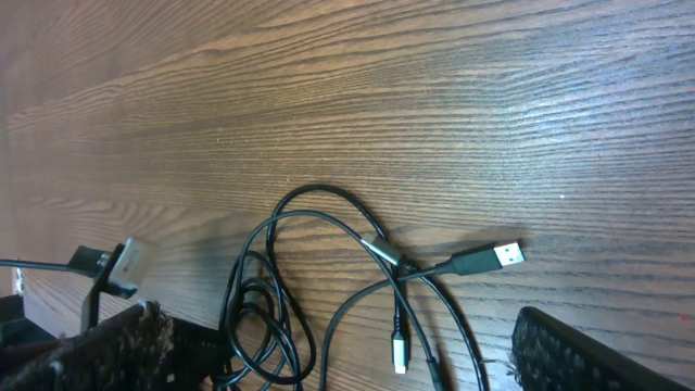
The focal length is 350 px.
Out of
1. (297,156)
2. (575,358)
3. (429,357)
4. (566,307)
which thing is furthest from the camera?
(297,156)

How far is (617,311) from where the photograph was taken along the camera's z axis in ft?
0.58

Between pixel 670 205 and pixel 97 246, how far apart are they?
0.64 metres

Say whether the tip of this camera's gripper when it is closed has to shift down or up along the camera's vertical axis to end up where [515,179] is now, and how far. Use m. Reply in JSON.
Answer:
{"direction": "up", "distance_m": 0.043}

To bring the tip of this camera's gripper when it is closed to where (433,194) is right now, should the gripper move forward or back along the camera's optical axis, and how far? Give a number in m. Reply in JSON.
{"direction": "forward", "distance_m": 0.131}

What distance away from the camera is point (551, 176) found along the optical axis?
188 mm

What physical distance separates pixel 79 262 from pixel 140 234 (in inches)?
6.53

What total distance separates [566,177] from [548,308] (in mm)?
73

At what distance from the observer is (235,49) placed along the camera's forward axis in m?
0.32

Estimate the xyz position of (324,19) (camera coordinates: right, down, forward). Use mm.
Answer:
(-15, -131, 262)

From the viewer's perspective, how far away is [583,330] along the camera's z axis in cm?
18.5

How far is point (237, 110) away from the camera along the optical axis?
32.3 cm

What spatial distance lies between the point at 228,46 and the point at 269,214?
0.16 m

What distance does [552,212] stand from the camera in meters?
0.19

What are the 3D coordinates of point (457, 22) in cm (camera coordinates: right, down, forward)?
(6.8, -10.2, 20.9)

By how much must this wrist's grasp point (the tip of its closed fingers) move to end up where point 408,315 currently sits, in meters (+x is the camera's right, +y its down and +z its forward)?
(0.043, 0.045, 0.137)

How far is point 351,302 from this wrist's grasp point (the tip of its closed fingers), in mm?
175

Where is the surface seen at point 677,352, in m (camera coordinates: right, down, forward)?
(0.156, 0.074, 0.164)

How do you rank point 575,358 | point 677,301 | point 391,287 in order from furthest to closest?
point 391,287
point 677,301
point 575,358

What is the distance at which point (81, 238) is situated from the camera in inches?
21.78

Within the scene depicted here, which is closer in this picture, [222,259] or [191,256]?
[222,259]

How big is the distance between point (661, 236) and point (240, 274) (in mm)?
292

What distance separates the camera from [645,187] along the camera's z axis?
166 millimetres

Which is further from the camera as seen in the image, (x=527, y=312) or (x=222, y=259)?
(x=222, y=259)

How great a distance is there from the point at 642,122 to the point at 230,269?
0.33 m

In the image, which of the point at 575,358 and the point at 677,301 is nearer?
the point at 575,358

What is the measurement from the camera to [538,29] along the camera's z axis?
186 mm
